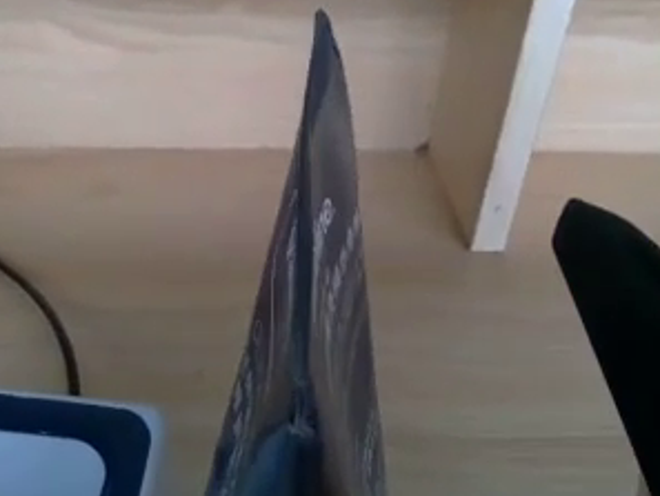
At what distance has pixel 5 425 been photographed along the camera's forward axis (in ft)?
0.680

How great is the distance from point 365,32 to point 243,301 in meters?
0.175

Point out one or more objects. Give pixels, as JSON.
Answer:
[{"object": "dark thin pouch", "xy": [292, 372]}]

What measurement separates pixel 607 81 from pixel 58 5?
0.326 metres

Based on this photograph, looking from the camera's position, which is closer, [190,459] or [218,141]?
[190,459]

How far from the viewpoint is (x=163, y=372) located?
1.035 feet

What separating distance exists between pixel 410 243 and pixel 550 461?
13.9 centimetres

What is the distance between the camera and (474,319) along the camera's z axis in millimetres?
360

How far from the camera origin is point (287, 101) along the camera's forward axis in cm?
44.8

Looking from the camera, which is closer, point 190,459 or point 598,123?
point 190,459

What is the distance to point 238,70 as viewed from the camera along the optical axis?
432 millimetres

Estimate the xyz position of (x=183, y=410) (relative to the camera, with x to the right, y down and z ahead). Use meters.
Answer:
(-0.062, 0.069, 0.301)

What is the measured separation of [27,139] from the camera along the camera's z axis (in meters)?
0.444

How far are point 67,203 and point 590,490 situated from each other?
298 mm

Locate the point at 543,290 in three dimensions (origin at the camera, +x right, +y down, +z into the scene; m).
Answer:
(0.104, 0.021, 0.380)

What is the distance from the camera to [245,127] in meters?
0.455

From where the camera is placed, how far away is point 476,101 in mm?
384
